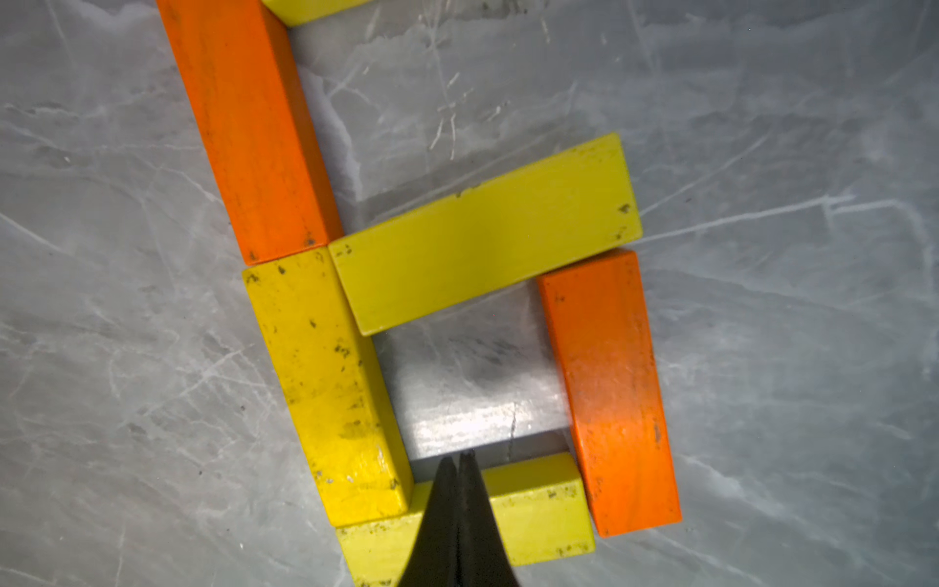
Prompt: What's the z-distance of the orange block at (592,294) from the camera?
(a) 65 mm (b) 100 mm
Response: (b)

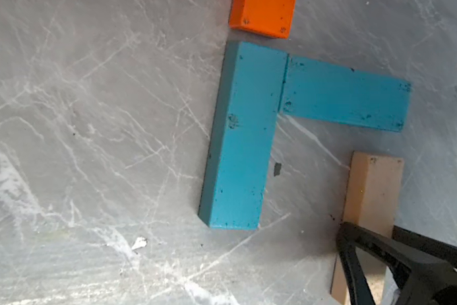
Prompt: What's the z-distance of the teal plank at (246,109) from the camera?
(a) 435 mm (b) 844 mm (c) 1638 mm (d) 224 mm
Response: (d)

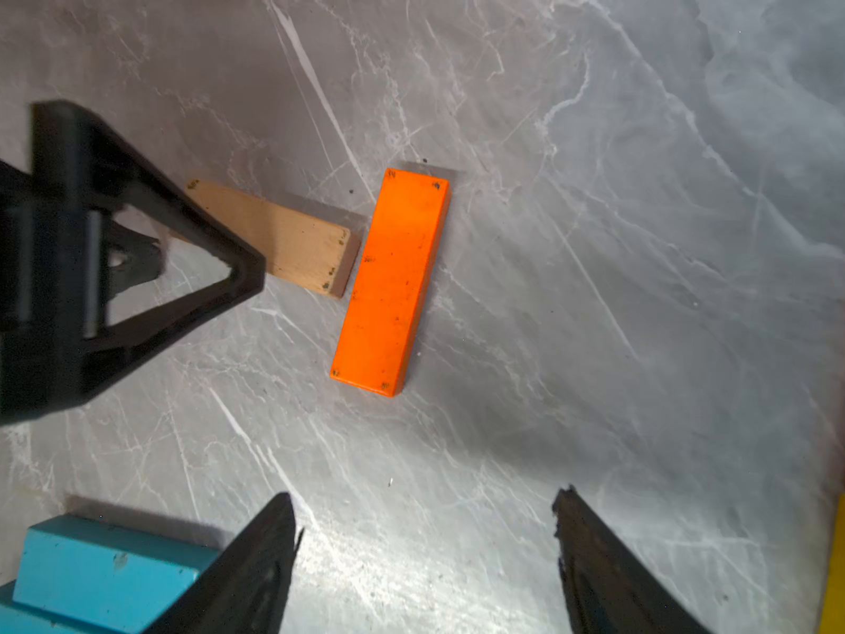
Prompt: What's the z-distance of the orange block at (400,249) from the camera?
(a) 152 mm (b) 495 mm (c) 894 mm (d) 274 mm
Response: (a)

